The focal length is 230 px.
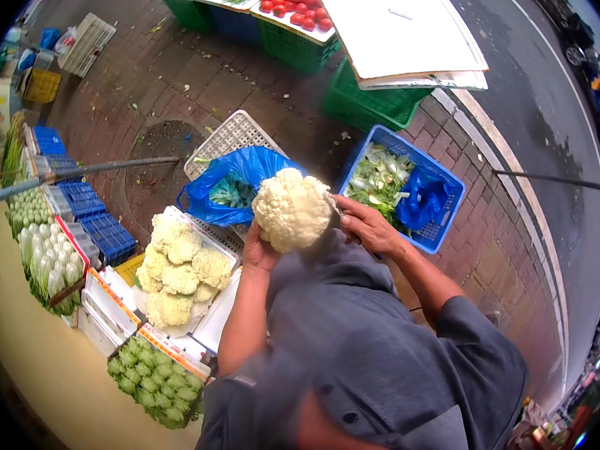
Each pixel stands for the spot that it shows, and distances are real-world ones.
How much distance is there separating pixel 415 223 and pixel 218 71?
1.50 metres

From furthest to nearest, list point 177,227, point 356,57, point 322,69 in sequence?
point 322,69
point 177,227
point 356,57

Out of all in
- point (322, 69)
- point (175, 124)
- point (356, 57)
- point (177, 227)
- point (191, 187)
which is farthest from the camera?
point (175, 124)

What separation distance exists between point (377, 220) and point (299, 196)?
14.3 centimetres

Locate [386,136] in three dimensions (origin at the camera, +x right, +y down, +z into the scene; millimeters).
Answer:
(400, -408, 956)

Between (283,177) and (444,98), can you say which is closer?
(283,177)

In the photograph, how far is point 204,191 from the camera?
785mm

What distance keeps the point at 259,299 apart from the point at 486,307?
2053 millimetres

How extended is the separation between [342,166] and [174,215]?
3.138 feet

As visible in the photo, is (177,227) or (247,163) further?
(177,227)

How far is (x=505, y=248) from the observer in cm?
134.4

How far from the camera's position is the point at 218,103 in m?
1.25

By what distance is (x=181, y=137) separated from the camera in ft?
4.18

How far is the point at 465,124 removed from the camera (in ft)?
4.00

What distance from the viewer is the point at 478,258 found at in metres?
1.38

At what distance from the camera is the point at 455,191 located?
3.292ft

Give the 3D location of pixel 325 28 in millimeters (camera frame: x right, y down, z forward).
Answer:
(109, -925, 782)

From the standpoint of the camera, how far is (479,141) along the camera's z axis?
1.23 metres

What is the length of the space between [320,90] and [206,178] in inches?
34.28

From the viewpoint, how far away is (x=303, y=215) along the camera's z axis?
395 millimetres

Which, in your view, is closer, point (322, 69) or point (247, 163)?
point (247, 163)

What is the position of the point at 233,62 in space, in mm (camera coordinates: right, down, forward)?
(-439, -1029, 1159)

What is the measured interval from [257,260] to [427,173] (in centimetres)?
106.4
